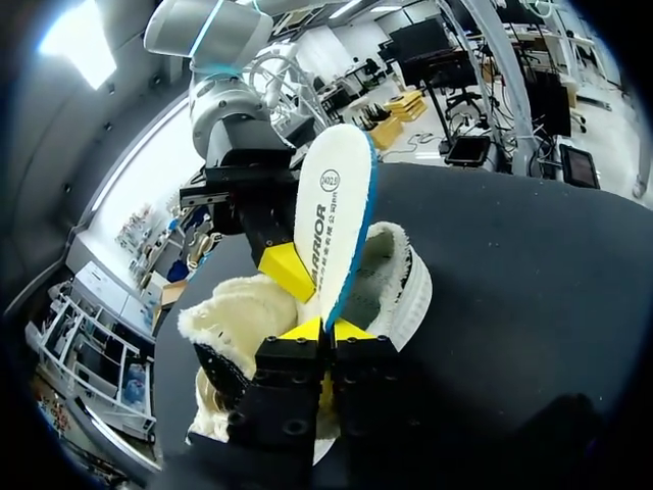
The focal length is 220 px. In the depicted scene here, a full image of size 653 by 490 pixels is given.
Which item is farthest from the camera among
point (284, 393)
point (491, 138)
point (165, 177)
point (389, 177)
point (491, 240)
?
point (165, 177)

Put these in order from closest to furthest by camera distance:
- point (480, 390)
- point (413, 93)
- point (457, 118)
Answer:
1. point (480, 390)
2. point (457, 118)
3. point (413, 93)

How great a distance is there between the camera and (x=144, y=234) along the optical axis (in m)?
3.260

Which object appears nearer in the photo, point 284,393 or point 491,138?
point 284,393

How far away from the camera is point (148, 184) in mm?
3113

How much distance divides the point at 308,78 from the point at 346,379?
181.1 centimetres

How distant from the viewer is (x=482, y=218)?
160 millimetres

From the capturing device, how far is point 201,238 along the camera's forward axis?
3.587 feet

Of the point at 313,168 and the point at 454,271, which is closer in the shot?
the point at 313,168

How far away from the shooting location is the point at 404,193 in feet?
0.806

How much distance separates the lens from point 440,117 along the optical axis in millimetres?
1292

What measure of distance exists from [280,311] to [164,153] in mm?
4794

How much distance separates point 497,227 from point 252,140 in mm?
225

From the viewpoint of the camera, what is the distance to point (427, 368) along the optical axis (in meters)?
0.117

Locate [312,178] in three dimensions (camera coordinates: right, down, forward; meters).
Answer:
(-0.009, -0.035, 0.118)

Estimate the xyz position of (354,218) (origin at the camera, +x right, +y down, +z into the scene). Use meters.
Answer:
(0.011, -0.009, 0.091)

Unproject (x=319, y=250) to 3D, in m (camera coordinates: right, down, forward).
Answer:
(-0.005, 0.006, 0.112)

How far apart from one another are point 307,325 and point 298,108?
1987 millimetres

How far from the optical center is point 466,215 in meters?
0.173

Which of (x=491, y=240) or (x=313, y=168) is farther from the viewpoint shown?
(x=491, y=240)

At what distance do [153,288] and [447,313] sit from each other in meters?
3.653

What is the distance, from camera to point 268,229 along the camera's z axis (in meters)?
0.142

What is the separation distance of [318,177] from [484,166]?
37.27 inches
